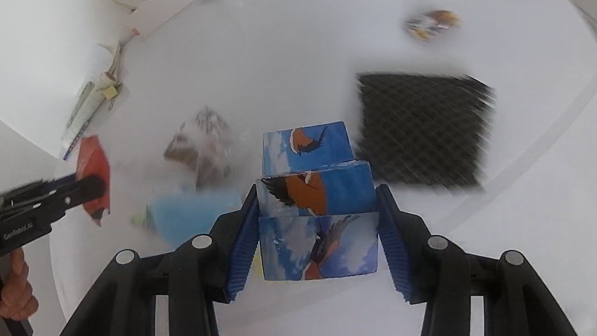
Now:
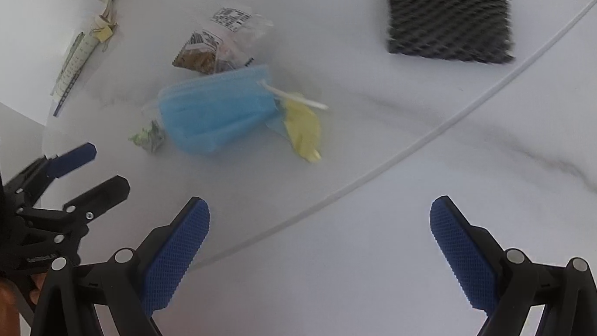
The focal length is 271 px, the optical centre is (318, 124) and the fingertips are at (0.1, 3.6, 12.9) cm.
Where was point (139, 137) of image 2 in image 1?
[136, 219]
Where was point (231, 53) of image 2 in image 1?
[211, 159]
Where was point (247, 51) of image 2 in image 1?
[225, 159]
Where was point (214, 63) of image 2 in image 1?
[197, 166]
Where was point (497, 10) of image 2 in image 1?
[468, 125]
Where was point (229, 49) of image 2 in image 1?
[209, 156]
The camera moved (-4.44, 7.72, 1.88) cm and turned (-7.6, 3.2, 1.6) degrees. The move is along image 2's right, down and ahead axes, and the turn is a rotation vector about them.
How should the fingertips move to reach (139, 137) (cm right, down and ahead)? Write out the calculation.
In image 1: (136, 219)
Lens distortion: too large to triangulate
Estimated depth ≈ 25.2 cm
Right of the camera ≈ -20.0 cm
Down from the camera ≈ 1.5 cm
Offset = (right, down, depth) − fingertips = (-20.0, 1.5, 25.2) − (0.1, 3.6, 12.9) = (-20.1, -2.1, 12.3) cm
Is that point where the fingertips would close? no
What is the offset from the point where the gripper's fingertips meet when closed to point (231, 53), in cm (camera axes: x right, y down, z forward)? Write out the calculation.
In image 1: (211, 159)
Lens distortion: too large to triangulate
Estimated depth ≈ 24.8 cm
Right of the camera ≈ -8.5 cm
Down from the camera ≈ -6.8 cm
Offset = (right, down, depth) − fingertips = (-8.5, -6.8, 24.8) − (0.1, 3.6, 12.9) = (-8.6, -10.4, 11.9) cm
Is that point where the fingertips would close? no
